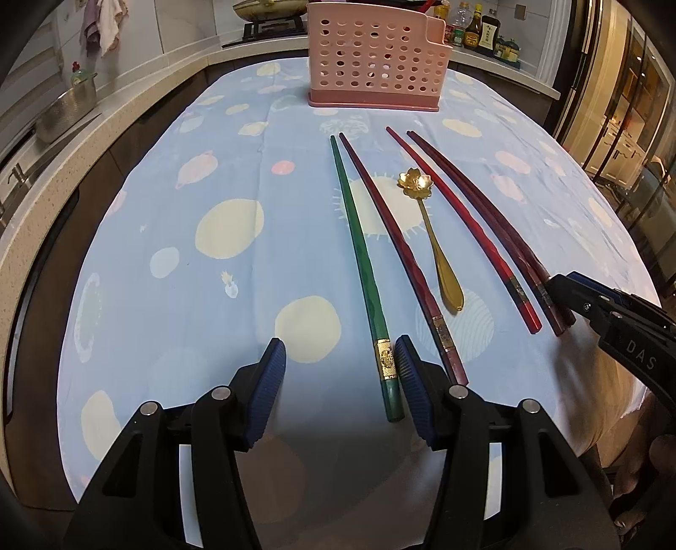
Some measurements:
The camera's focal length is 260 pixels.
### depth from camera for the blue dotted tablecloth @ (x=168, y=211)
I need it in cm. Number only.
17.5

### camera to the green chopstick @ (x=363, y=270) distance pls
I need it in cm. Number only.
14.7

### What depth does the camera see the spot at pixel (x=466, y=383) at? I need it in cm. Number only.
11.1

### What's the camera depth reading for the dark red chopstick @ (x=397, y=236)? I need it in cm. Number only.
16.1

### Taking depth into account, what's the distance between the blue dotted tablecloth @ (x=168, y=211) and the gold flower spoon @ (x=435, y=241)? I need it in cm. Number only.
20.4

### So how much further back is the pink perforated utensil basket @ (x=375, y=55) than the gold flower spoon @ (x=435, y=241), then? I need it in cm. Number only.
6.5

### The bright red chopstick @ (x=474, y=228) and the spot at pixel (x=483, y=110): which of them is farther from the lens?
spot at pixel (x=483, y=110)

